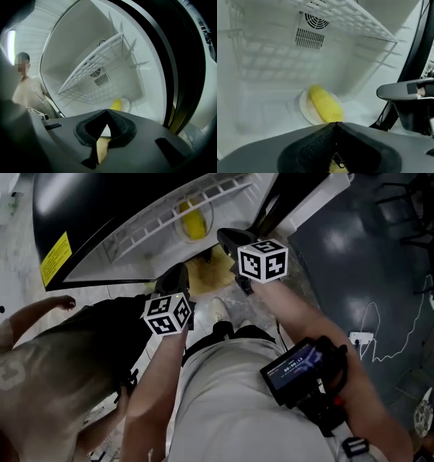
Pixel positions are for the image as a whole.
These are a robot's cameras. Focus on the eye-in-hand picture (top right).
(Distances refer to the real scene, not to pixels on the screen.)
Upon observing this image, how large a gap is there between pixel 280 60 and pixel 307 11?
0.14 metres

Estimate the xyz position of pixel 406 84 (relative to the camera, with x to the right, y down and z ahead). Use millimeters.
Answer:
(133, 0, 138)

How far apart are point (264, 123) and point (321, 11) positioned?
0.864 ft

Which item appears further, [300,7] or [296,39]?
[296,39]

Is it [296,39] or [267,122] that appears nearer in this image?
[267,122]

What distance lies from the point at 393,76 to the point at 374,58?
0.282 feet

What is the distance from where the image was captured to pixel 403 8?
0.629 ft

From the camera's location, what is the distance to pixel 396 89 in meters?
0.15

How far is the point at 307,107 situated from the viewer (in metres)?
0.29

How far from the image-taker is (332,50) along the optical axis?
333 mm

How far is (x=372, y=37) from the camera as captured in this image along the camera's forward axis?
29.2 cm

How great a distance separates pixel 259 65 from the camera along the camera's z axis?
9.25 inches

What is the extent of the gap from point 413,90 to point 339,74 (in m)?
0.30

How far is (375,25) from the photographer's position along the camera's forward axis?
16.2 centimetres

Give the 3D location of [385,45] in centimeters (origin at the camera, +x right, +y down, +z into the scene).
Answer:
(18.2, -12.4, 26.1)

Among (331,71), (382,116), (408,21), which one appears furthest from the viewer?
(331,71)

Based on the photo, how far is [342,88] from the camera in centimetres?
41.8
